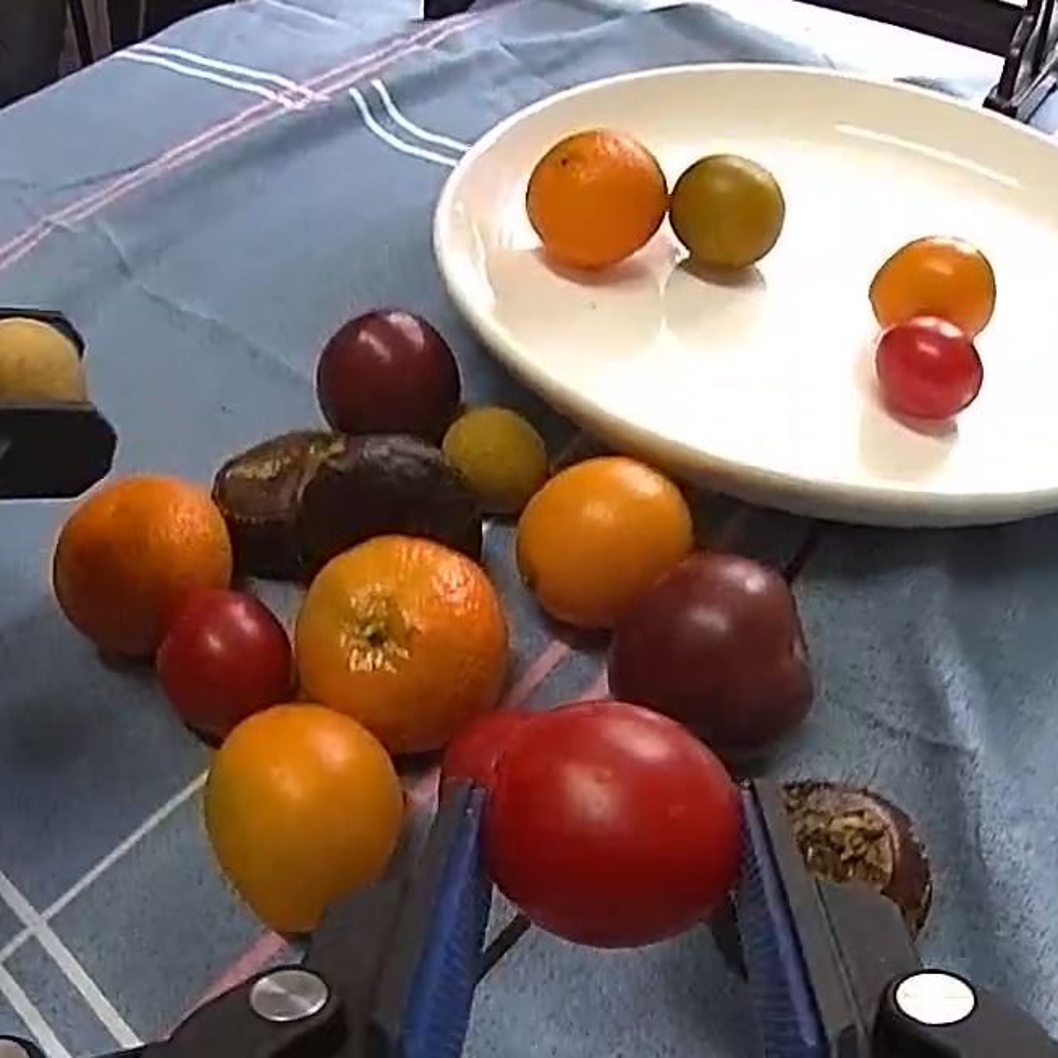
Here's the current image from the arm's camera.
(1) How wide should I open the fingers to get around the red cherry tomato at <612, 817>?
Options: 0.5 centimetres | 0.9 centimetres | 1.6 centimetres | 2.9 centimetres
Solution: 2.9 centimetres
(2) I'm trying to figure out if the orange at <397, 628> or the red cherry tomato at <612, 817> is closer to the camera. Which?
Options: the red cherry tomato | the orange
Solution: the red cherry tomato
